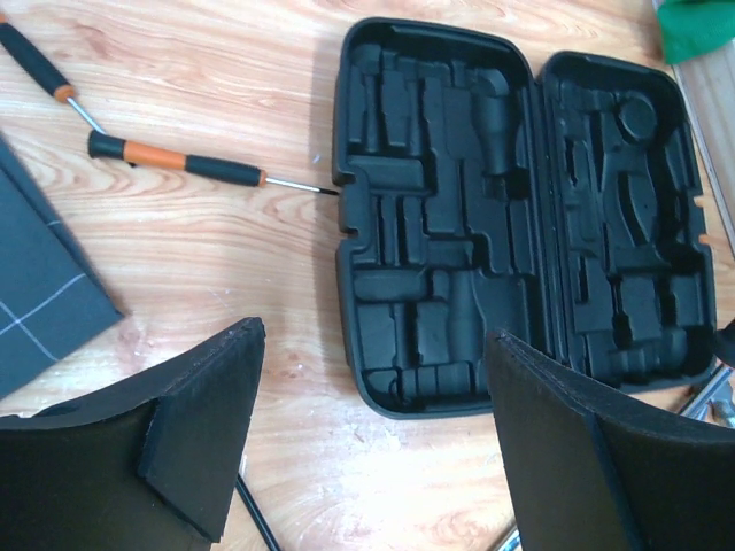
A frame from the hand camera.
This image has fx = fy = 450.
1. If the end effector travels 210 millimeters straight along where it's pointed, does it stop short of the black tool case at <517, 203>?
no
2. If the end effector travels 300 millimeters straight along where it's pointed, does it stop short of the thin screwdriver at <24, 46>?
no
3. For alignment with the black tool case at <517, 203>, what lateral step should the arm take?
96 millimeters right
